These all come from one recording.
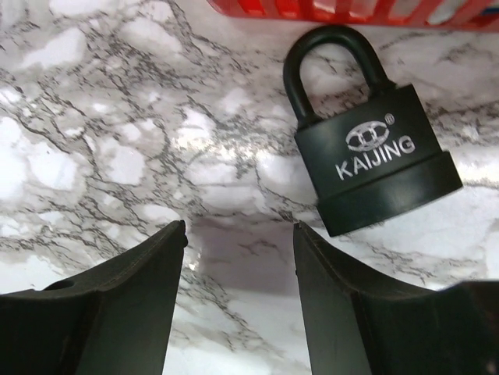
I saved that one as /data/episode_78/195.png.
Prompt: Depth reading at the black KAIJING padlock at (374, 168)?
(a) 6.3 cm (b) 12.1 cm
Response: (b) 12.1 cm

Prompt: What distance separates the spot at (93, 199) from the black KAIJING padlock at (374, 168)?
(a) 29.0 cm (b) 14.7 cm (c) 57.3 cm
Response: (b) 14.7 cm

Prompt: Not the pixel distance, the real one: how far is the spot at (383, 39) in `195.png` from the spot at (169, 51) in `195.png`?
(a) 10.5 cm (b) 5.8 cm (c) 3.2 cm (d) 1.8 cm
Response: (a) 10.5 cm

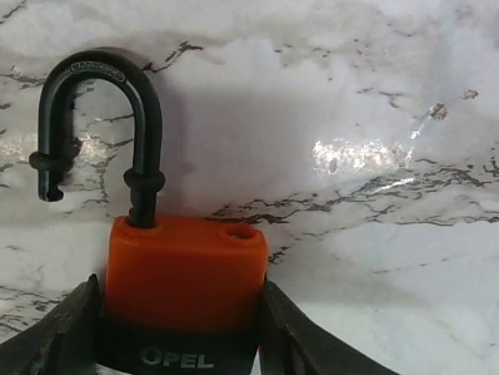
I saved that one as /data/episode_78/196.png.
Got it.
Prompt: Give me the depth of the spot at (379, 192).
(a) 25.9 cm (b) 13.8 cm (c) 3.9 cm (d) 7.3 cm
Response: (b) 13.8 cm

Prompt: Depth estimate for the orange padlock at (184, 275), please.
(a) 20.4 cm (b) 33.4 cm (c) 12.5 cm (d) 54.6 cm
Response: (c) 12.5 cm

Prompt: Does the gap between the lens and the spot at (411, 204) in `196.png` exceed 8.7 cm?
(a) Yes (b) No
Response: (a) Yes

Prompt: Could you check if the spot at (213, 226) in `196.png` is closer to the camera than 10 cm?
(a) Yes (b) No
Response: (b) No

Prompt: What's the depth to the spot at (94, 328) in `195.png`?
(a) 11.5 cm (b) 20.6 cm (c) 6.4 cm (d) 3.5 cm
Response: (c) 6.4 cm

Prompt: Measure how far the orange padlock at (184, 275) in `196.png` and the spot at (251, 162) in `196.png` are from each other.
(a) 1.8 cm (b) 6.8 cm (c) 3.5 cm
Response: (c) 3.5 cm

